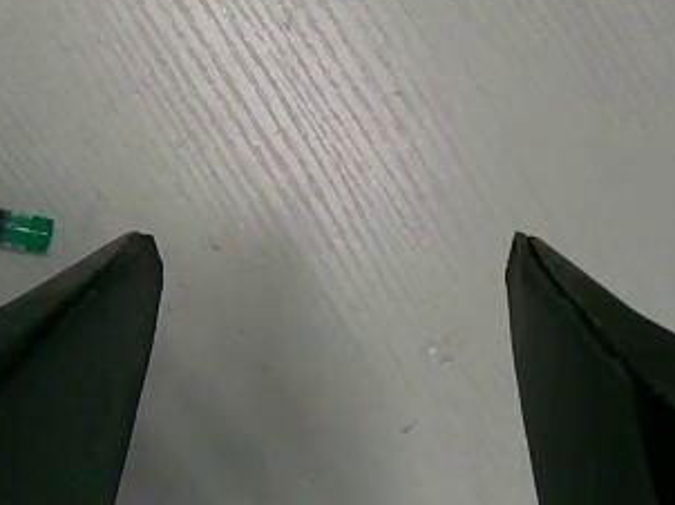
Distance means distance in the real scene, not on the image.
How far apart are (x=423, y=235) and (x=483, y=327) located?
0.108 feet

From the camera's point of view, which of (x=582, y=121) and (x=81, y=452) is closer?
(x=81, y=452)

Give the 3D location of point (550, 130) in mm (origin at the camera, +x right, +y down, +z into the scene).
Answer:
(65, -37, 260)

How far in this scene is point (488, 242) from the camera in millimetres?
259

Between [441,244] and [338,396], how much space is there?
5.2cm

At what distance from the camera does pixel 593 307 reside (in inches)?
4.39

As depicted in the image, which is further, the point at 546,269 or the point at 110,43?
the point at 110,43

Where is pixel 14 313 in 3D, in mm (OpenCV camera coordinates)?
(-39, 7, 109)

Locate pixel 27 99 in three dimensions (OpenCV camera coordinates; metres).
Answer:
(-0.082, -0.041, 0.232)

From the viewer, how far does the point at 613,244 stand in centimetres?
26.7

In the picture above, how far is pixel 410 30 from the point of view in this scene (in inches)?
9.83

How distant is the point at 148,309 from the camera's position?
5.88 inches

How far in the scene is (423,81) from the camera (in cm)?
25.2

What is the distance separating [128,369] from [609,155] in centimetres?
17.8

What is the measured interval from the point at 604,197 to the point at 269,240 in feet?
0.339

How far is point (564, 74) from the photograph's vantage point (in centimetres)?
26.0

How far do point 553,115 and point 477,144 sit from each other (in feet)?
0.085

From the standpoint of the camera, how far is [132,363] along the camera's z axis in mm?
142

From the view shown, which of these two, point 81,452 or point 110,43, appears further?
point 110,43

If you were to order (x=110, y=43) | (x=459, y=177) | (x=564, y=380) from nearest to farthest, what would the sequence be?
(x=564, y=380)
(x=110, y=43)
(x=459, y=177)

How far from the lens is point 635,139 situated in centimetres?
26.6

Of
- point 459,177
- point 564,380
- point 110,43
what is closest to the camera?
point 564,380

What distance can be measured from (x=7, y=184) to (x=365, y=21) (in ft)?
0.352
